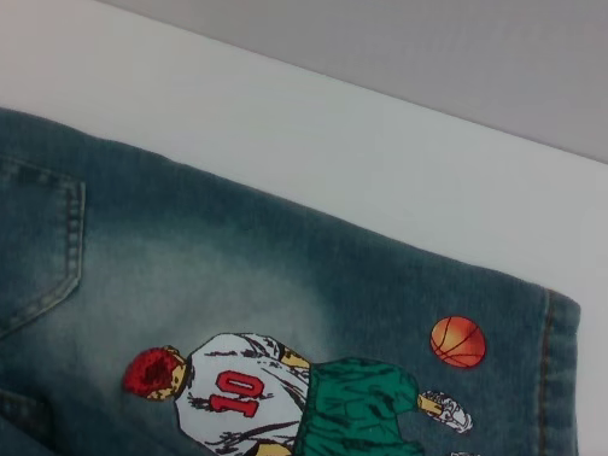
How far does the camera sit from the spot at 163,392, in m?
0.335 m
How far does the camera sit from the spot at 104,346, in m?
0.348 m
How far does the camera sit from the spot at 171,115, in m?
0.444 m
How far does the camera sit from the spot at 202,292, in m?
0.369 m
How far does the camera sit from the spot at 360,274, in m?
0.383 m
